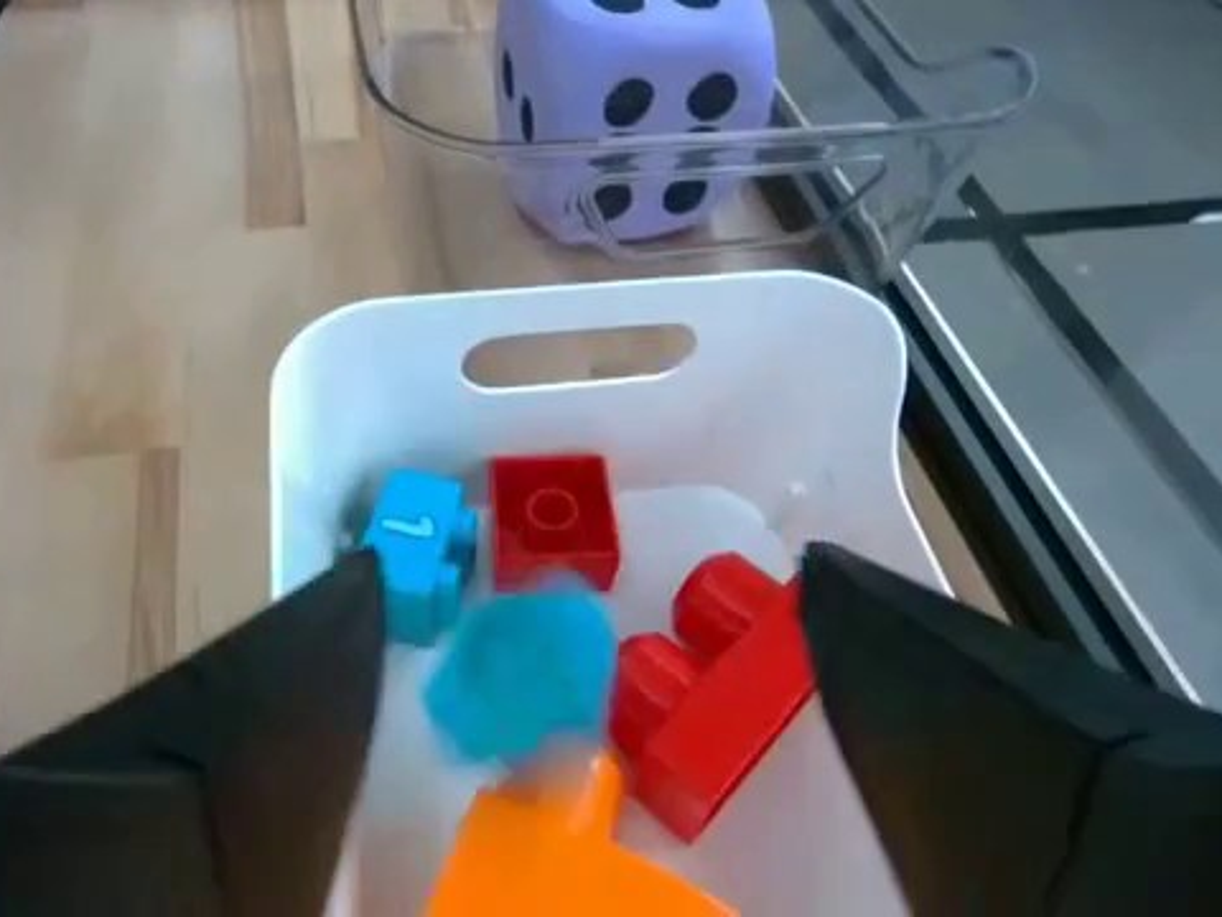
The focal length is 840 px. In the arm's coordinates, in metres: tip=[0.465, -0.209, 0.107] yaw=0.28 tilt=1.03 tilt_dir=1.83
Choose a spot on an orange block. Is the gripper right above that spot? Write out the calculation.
Orange block: pixel (543, 854)
Going straight down, the gripper lands at: (570, 776)
Error right in the picture ≈ -0.006 m
Error up in the picture ≈ -0.015 m
Picture right, in the arm's axes = (cos(yaw), sin(yaw)) = (cos(0.28), sin(0.28)) = (0.961, 0.276)
Picture up, in the arm's axes = (-sin(yaw), cos(yaw)) = (-0.276, 0.961)
Move = error right × picture right + error up × picture up = -0.006 × (0.961, 0.276) + (-0.015) × (-0.276, 0.961) = (-0.002, -0.016) m
New position = tip + move = (0.465, -0.209) + (-0.002, -0.016) = (0.463, -0.225) m
Distance to move = √((-0.002)² + (-0.016)²) = 0.016 m
Lined up (within 0.02 m)? 0.016 < 0.02, so yes
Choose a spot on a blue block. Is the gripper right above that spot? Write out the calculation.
Blue block: pixel (416, 541)
Going straight down, the gripper lands at: (570, 776)
Error right in the picture ≈ -0.036 m
Error up in the picture ≈ 0.053 m
Picture right, in the arm's axes = (cos(yaw), sin(yaw)) = (cos(0.28), sin(0.28)) = (0.961, 0.276)
Picture up, in the arm's axes = (-sin(yaw), cos(yaw)) = (-0.276, 0.961)
Move = error right × picture right + error up × picture up = -0.036 × (0.961, 0.276) + 0.053 × (-0.276, 0.961) = (-0.049, 0.041) m
New position = tip + move = (0.465, -0.209) + (-0.049, 0.041) = (0.416, -0.168) m
Distance to move = √((-0.049)² + 0.041²) = 0.064 m
Lined up (within 0.02 m)? 0.064 ≥ 0.02, so no
